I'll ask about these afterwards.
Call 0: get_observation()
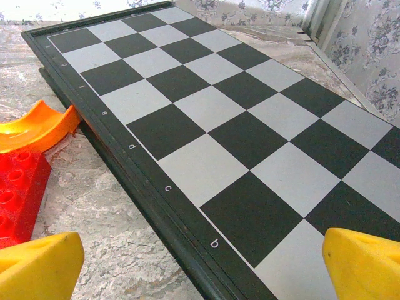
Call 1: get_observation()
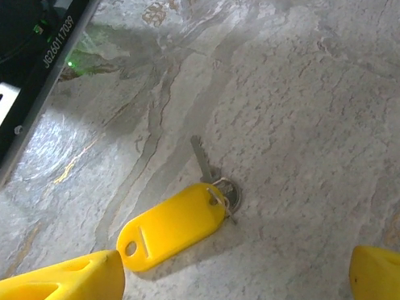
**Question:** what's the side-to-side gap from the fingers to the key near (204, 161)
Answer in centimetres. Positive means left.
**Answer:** +1.4

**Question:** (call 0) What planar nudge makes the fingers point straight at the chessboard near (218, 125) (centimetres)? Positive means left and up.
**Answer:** -1.2, +1.4

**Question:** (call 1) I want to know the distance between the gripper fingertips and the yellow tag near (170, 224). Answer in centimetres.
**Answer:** 4.2

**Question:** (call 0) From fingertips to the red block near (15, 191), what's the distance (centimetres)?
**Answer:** 13.1

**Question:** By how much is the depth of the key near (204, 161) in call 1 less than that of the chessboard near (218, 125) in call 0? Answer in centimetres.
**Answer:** 3.2

